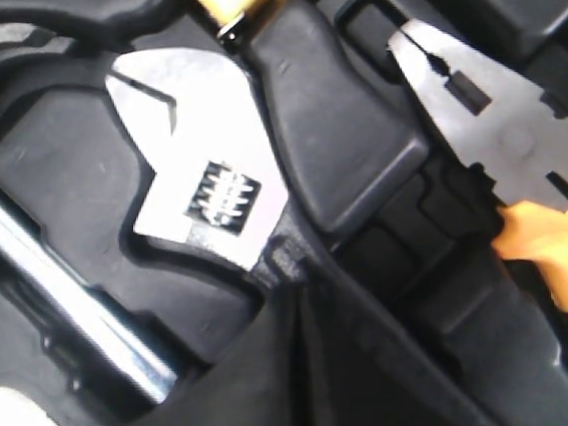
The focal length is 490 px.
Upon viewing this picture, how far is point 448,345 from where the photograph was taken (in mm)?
127

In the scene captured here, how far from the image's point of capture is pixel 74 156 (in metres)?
0.132

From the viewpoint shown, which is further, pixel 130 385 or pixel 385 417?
pixel 130 385

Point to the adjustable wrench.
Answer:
(200, 174)

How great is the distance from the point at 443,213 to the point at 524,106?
35mm

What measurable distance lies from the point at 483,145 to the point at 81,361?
0.120 m

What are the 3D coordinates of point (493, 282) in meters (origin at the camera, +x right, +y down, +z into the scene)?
(0.053, 0.017, 0.125)

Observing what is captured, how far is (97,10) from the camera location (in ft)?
0.419

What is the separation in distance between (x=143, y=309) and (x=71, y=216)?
0.032m

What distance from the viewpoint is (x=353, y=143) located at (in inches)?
4.83

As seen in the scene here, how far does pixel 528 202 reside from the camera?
126 millimetres

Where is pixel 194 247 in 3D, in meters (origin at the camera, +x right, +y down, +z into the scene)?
(-0.023, 0.009, 0.130)

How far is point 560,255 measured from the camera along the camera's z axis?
124 millimetres

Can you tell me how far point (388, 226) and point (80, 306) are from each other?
88mm

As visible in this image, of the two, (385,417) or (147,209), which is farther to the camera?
(147,209)

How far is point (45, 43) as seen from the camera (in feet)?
0.431

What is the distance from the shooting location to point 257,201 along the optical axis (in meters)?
0.126
